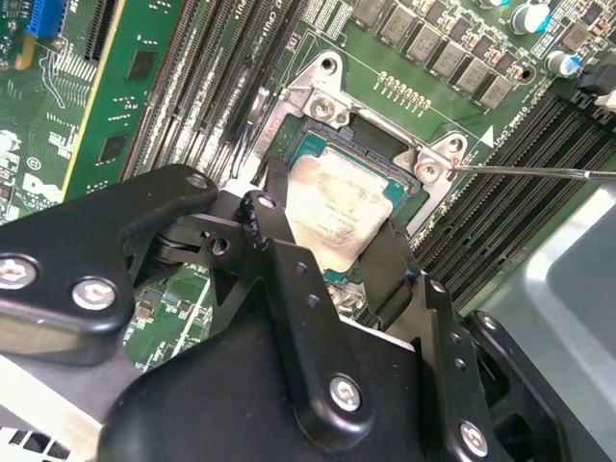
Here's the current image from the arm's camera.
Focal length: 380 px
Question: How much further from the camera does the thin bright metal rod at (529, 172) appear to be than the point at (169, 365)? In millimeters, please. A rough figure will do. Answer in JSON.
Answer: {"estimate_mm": 57}

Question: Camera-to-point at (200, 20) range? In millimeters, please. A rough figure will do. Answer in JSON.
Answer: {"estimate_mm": 122}

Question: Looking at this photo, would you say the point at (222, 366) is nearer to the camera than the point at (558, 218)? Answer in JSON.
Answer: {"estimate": true}

